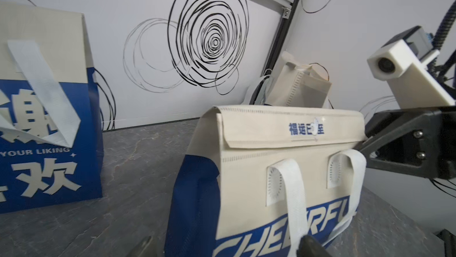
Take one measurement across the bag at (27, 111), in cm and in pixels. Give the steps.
Real size ≈ 25.8 cm
Opposite edges: (27, 5), (27, 208)
Apparent size = 208 − 5 = 203 px
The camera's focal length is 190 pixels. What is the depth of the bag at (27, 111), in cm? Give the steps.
Depth = focal length × real size / apparent size = 190 × 25.8 / 203 = 24.1 cm
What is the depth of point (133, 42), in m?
0.485
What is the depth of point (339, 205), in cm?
20.4
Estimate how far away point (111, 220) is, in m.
0.319
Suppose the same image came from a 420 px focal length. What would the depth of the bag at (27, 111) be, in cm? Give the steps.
Depth = focal length × real size / apparent size = 420 × 25.8 / 203 = 53.4 cm
